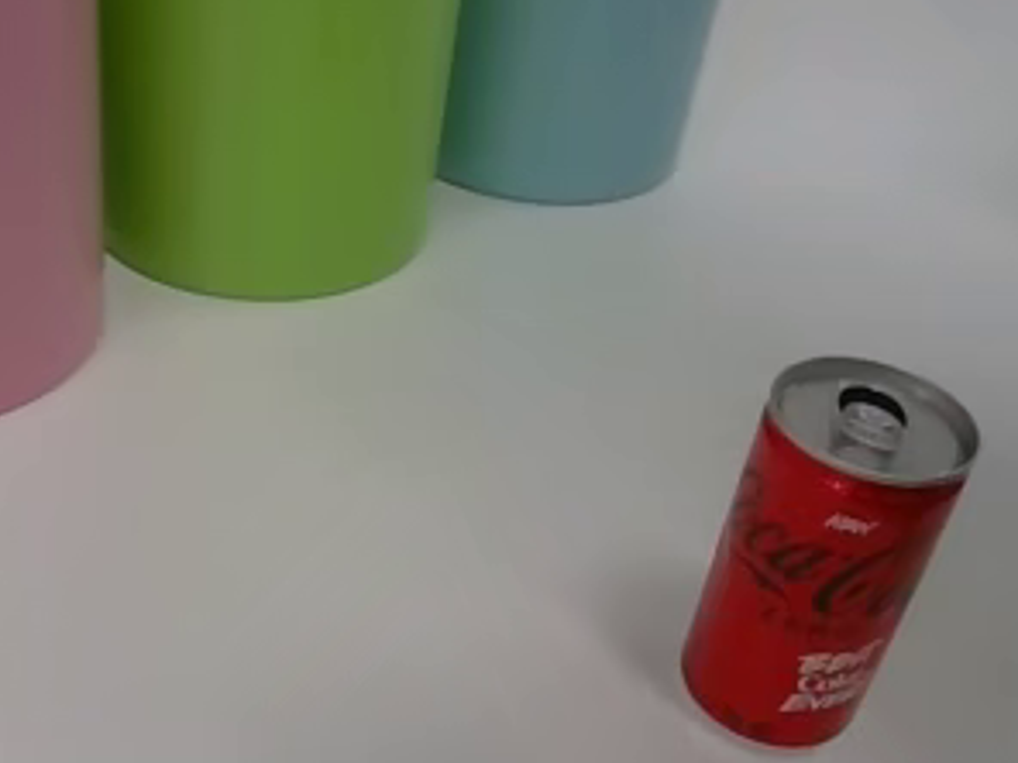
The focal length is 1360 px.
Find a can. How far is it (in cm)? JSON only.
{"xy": [823, 551], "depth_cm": 33.6}
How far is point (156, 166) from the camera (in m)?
0.525
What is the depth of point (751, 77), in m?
0.772
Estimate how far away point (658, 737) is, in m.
0.385
